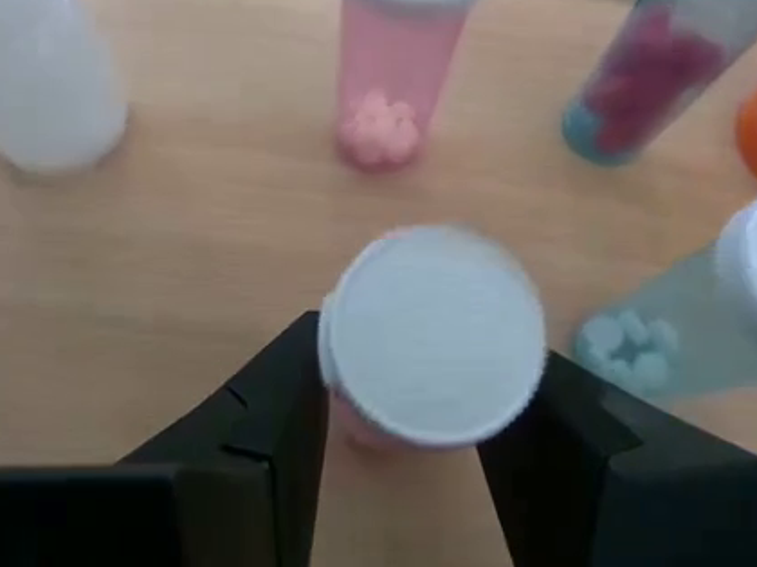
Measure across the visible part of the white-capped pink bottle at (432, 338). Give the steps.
Physical size ≈ 2.6 cm
Opposite edges: (432, 225), (432, 449)
Size in pixels = 449 - 225 = 224 px
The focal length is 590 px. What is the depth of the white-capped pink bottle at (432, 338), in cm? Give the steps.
Distance from the camera = focal length × physical size / size in pixels = 590 × 2.6 / 224 = 6.8 cm
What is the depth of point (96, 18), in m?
0.159
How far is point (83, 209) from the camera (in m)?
0.139
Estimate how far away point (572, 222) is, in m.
0.145
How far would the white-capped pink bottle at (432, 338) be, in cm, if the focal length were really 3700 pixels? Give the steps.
Distance from the camera = focal length × physical size / size in pixels = 3700 × 2.6 / 224 = 42.9 cm
